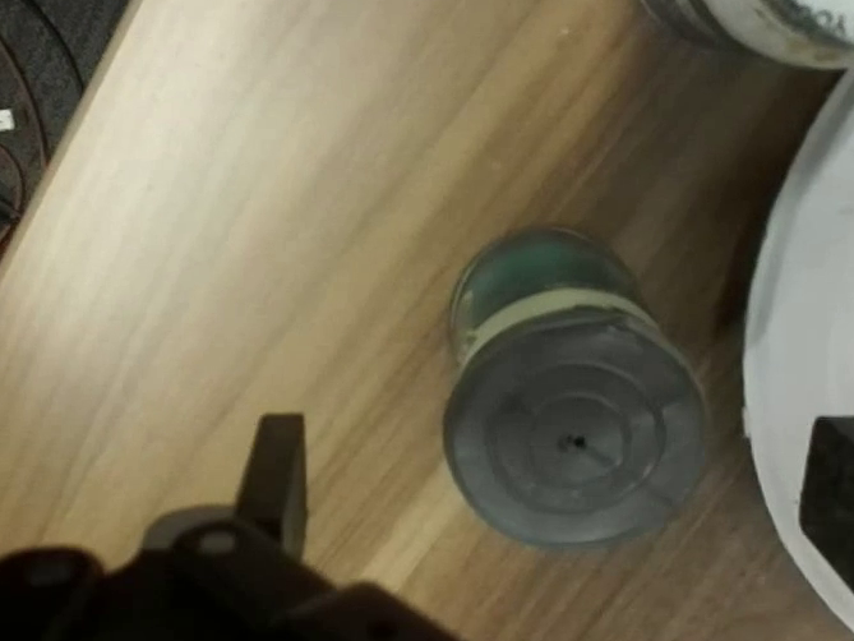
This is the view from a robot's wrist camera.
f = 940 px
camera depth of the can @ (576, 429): 0.16 metres
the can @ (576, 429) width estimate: 0.04 metres
